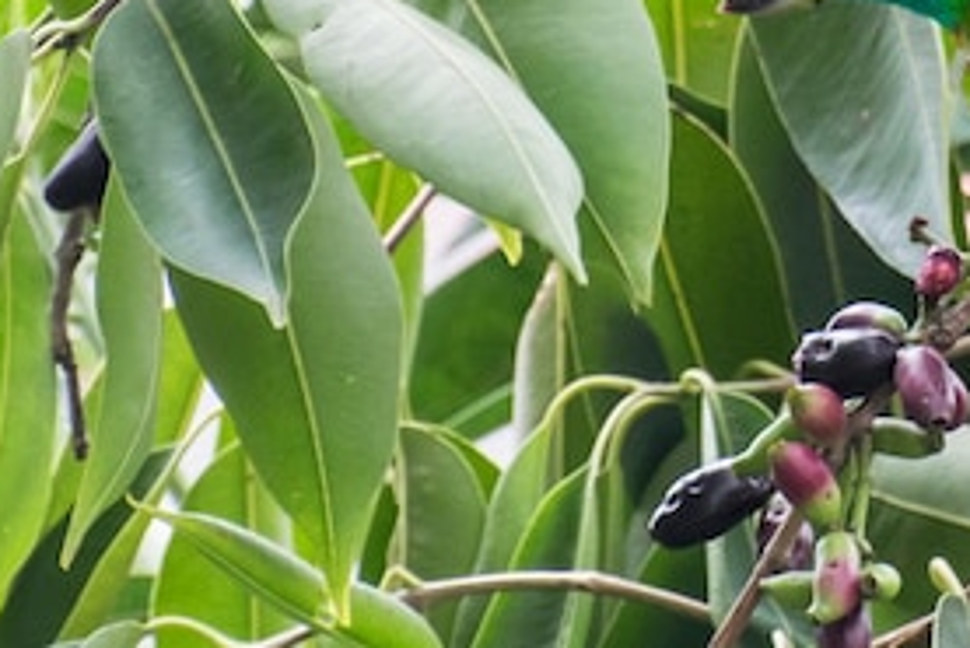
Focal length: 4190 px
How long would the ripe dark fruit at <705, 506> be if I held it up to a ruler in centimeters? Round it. 3 cm
